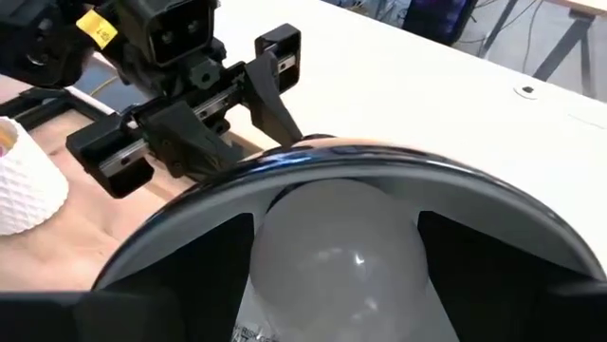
* **lateral gap to the small white frosted lightbulb at (327, 250):** 0.5 centimetres to the left
